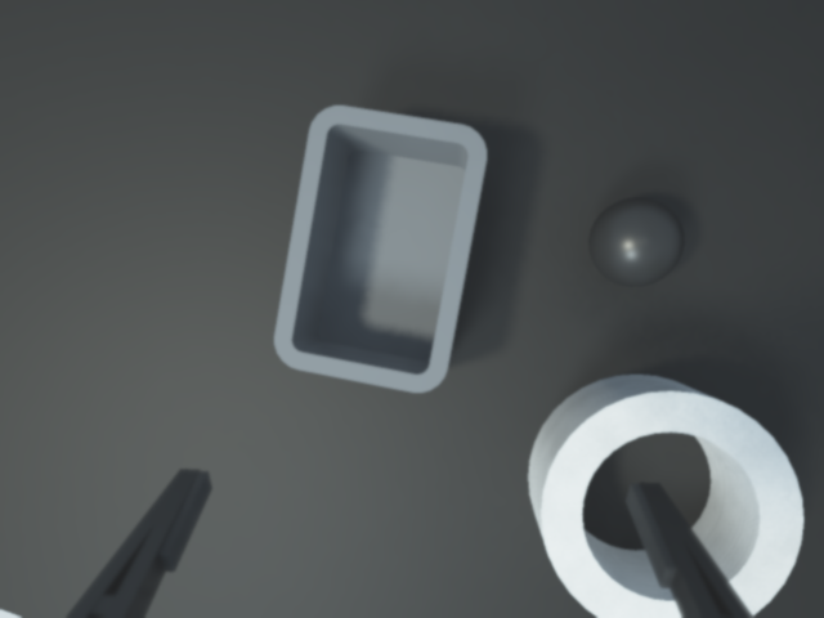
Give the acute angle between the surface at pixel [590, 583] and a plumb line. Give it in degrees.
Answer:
90
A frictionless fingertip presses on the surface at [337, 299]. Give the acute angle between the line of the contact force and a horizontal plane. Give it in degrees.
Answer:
90
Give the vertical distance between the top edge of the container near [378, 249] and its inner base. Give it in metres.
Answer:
0.047
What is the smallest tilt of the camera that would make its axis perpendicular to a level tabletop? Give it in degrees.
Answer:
5
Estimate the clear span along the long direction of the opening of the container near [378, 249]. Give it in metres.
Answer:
0.102
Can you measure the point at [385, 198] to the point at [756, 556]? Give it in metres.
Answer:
0.238
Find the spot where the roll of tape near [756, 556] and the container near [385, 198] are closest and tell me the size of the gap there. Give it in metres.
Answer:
0.061
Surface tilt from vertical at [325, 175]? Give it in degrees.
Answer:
1
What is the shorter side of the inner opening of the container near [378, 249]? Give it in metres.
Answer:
0.063
